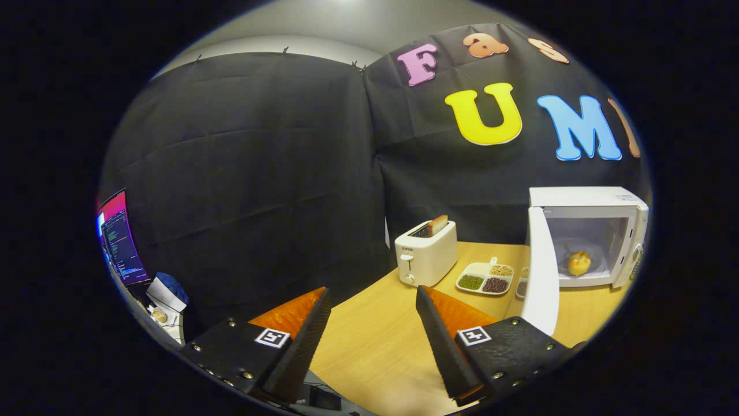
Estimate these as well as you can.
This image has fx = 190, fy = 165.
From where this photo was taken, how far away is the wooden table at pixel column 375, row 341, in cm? The z-distance from the camera to the wooden table at pixel column 375, row 341 is 32.2 cm.
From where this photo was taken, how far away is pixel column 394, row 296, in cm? The z-distance from the camera to pixel column 394, row 296 is 48.0 cm.
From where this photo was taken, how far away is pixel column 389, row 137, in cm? The z-distance from the camera to pixel column 389, row 137 is 92.7 cm.
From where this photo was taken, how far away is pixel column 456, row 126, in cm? The z-distance from the camera to pixel column 456, row 126 is 68.0 cm.
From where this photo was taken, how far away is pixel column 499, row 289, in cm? The z-distance from the camera to pixel column 499, row 289 is 37.5 cm.
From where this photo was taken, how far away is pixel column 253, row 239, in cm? The z-distance from the camera to pixel column 253, row 239 is 58.6 cm.
